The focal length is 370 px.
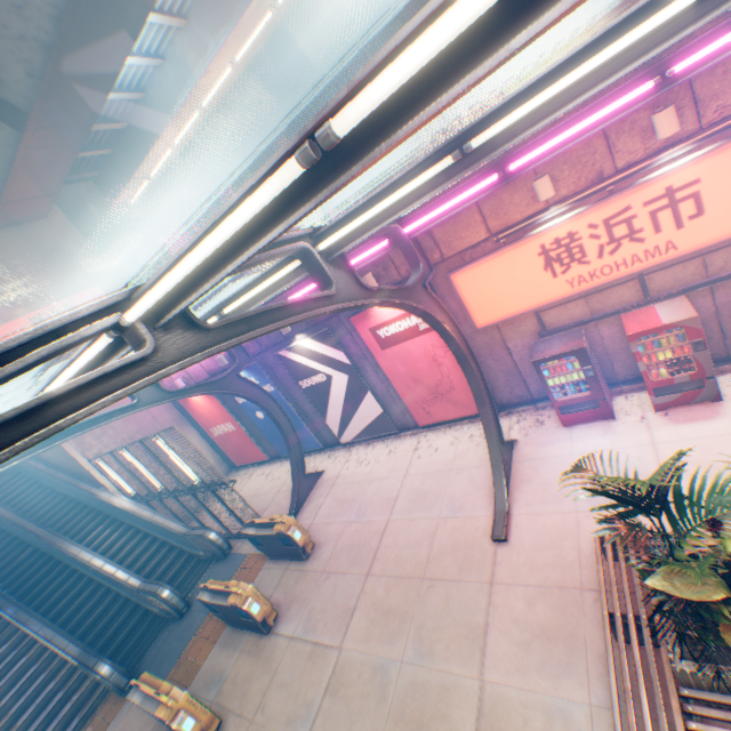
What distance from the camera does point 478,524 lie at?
802 centimetres

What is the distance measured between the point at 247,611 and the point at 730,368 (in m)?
11.8

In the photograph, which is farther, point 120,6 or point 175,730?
point 120,6

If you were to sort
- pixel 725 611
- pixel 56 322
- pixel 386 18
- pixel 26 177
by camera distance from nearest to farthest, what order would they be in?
pixel 56 322 < pixel 725 611 < pixel 26 177 < pixel 386 18

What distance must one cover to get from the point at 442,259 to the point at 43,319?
1578cm

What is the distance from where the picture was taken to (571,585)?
6.05m

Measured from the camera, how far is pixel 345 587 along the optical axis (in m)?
8.59

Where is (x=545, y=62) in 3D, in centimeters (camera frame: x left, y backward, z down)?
(-313, -636, -528)

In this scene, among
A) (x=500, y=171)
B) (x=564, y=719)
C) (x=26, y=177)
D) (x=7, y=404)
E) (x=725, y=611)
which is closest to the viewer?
(x=725, y=611)

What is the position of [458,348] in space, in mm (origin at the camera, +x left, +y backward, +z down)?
(-2149, -8438, -382)

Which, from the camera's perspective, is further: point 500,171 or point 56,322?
point 500,171

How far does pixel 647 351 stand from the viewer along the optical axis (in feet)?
24.5

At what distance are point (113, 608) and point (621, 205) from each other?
17.7m

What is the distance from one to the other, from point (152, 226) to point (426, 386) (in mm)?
19655

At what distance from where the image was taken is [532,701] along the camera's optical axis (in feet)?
16.8

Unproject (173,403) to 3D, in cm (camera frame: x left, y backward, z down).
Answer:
(927, -1761, 184)

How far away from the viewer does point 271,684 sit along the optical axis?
24.8 feet

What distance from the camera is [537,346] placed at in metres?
8.72

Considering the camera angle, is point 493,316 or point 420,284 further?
point 493,316

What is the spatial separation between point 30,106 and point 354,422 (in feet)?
43.3

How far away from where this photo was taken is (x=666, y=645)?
4.19 meters

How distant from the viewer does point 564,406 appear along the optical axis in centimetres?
873

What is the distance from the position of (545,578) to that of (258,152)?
34759mm
